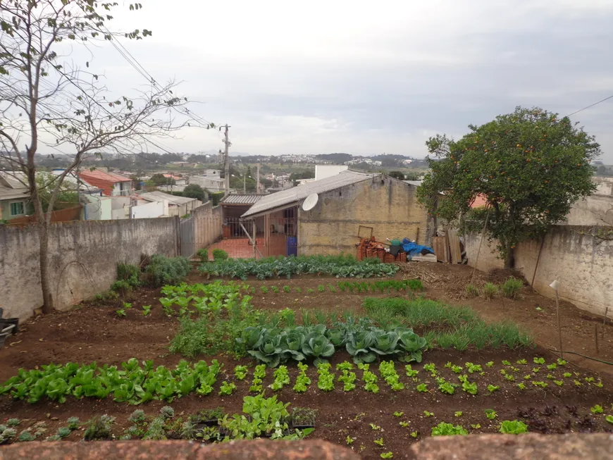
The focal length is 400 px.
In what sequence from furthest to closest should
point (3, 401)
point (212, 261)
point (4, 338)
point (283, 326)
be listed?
point (212, 261), point (283, 326), point (4, 338), point (3, 401)

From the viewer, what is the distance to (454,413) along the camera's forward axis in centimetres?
449

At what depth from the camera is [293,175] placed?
65.1 m

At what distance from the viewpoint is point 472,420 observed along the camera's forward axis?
4.37 meters

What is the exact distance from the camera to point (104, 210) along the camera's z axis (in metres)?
20.8

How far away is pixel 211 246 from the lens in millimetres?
21938

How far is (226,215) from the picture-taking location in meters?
28.3

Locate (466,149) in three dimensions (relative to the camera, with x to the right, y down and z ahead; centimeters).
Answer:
(469, -236, 1174)

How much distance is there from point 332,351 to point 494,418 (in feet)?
7.14

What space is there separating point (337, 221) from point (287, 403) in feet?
43.5

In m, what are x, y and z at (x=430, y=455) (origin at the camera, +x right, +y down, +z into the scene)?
(0.38, 0.69, 1.22)

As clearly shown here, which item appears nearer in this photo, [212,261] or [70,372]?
[70,372]

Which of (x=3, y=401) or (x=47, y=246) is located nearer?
(x=3, y=401)

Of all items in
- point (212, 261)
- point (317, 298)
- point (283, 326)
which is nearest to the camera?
point (283, 326)

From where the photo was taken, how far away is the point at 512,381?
5.28 m

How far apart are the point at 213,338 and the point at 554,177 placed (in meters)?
9.02

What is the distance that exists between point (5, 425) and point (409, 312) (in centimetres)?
605

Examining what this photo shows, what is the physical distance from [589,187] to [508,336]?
237 inches

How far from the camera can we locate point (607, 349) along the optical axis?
273 inches

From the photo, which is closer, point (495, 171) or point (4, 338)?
point (4, 338)

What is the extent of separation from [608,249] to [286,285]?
7.74 meters

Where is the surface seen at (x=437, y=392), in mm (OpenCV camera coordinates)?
(1630, 2019, 4961)

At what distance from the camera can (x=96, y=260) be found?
9914 millimetres
